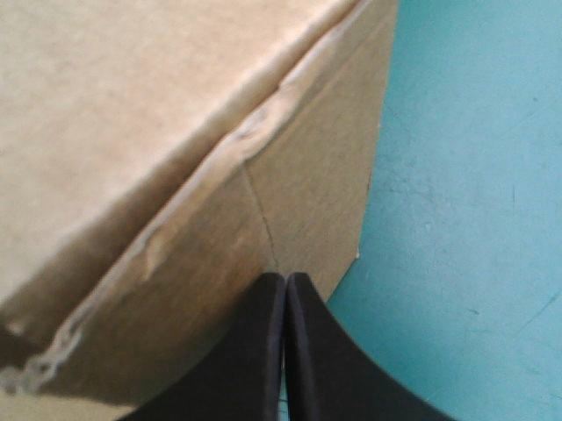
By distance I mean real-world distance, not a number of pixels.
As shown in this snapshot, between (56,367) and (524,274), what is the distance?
0.22m

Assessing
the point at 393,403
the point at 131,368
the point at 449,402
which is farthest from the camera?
the point at 449,402

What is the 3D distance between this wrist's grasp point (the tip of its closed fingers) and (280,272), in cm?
1.3

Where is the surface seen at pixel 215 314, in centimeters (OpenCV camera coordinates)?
(-1.6, 3.0, 10.6)

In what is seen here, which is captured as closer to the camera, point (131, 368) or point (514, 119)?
point (131, 368)

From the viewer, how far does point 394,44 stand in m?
0.27

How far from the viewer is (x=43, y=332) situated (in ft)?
0.23

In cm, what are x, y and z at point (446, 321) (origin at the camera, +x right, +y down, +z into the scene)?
(8.6, 6.8, 22.5)

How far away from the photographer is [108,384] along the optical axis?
0.279 ft

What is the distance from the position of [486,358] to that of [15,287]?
0.22 metres

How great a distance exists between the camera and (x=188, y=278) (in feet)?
0.29

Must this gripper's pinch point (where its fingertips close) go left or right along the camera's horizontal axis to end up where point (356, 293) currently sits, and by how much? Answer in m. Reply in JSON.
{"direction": "right", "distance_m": 0.041}

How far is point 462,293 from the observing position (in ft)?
0.74

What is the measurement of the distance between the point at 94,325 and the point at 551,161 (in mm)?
238

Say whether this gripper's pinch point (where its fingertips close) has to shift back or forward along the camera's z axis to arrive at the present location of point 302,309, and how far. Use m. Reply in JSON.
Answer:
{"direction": "back", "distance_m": 0.026}

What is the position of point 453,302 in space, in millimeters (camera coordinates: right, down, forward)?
(90, 58, 226)

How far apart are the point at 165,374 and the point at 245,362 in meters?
0.03

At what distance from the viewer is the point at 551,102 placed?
0.778ft

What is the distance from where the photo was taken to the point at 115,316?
75 millimetres

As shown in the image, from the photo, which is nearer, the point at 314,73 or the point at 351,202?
the point at 314,73

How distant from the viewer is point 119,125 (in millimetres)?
79

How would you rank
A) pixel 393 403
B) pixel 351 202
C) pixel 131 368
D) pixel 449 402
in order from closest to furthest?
1. pixel 393 403
2. pixel 131 368
3. pixel 351 202
4. pixel 449 402

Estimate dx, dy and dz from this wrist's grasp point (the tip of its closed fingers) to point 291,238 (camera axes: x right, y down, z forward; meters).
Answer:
(0.002, -0.018, 0.004)

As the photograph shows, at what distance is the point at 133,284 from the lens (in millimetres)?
74

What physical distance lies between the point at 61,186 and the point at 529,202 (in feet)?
0.75

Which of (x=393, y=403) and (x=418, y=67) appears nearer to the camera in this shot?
(x=393, y=403)
